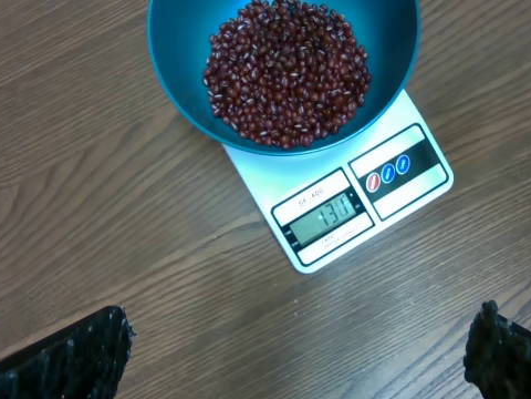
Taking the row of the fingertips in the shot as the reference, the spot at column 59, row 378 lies below it.
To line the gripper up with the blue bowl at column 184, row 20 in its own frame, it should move 3.3 inches left and 3.0 inches up.
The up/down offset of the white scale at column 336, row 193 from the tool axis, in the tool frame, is 2.0 inches down.
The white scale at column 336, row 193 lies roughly 8.0 inches from the fingertips.
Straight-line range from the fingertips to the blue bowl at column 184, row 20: 9.2 inches.
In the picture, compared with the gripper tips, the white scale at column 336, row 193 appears higher.
